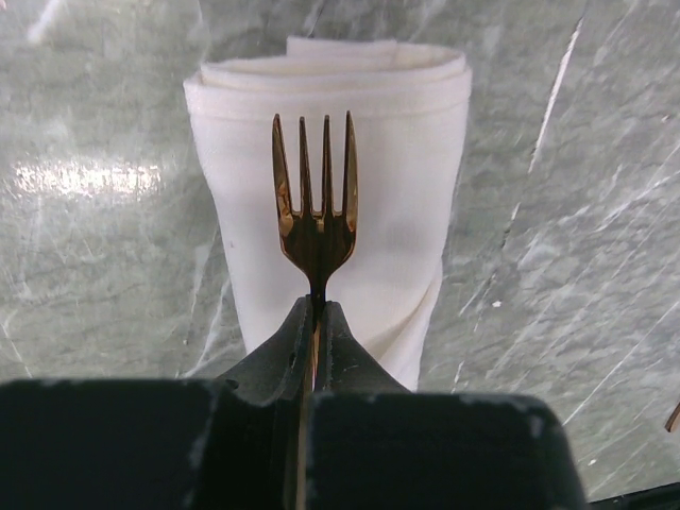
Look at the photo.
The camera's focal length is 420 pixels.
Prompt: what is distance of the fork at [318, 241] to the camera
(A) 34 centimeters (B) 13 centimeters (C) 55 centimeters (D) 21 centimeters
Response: (B)

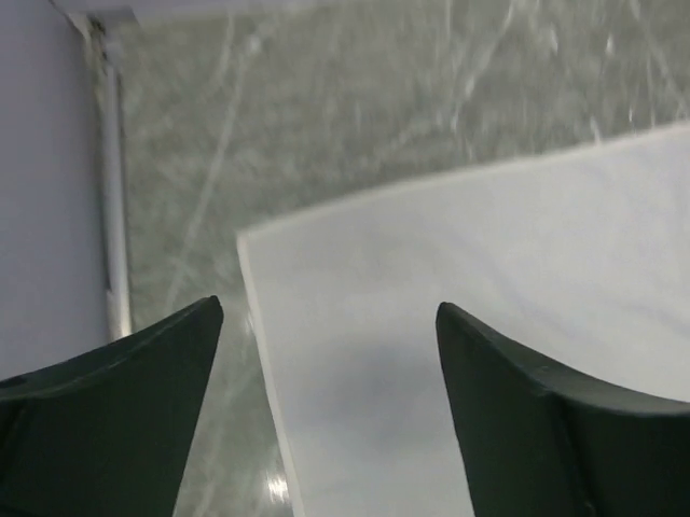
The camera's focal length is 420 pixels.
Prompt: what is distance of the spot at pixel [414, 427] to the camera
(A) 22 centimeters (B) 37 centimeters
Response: (B)

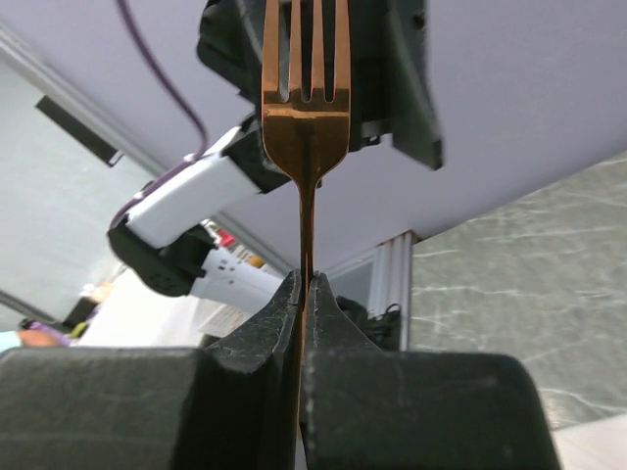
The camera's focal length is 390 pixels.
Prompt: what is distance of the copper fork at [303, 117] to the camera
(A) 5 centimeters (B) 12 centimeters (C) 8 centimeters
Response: (B)

